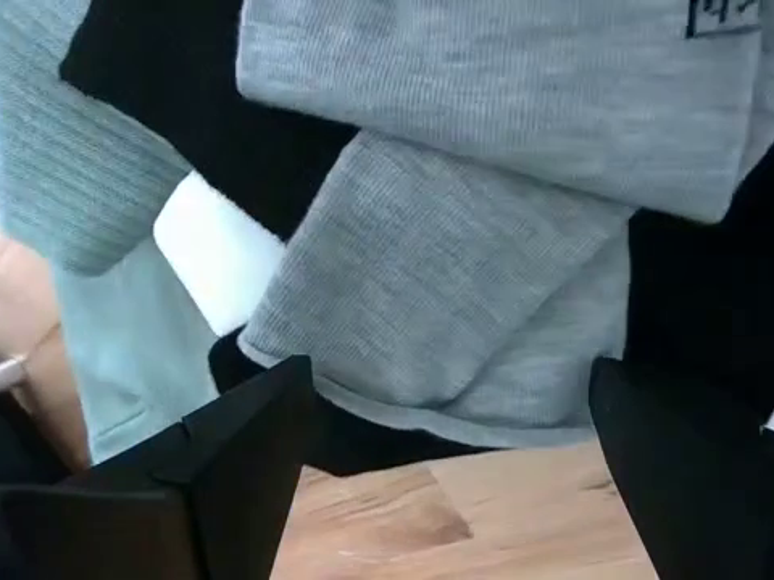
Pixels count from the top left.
Q1. Q: how far are the fingertips from the black cloth at (150, 55), in centimeters? Leave out the unit.
A1. 9.3

Q2. Can you tell how far the soft white-grey knit cloth at (449, 289) is from the camera, in centimeters? Leave out the unit.
A2. 10.6

